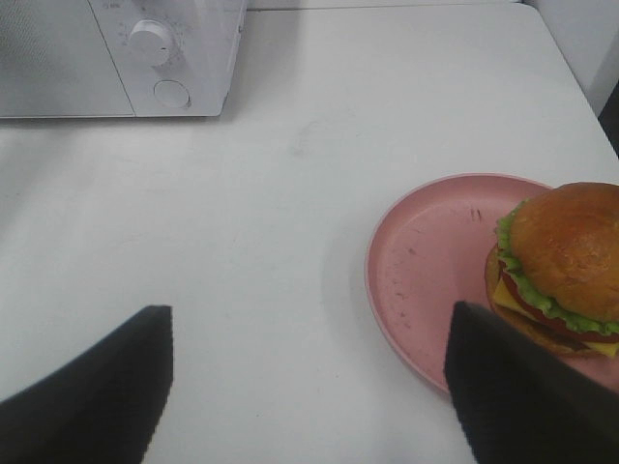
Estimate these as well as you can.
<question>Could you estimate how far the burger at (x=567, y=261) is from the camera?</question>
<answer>295 mm</answer>
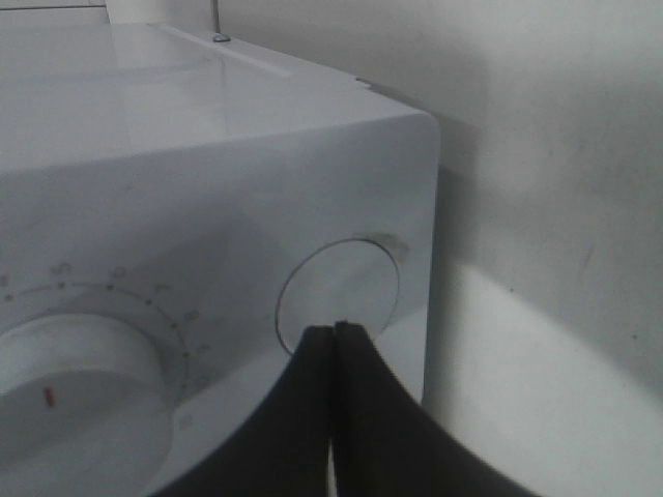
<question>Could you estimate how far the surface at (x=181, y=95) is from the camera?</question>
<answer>138 mm</answer>
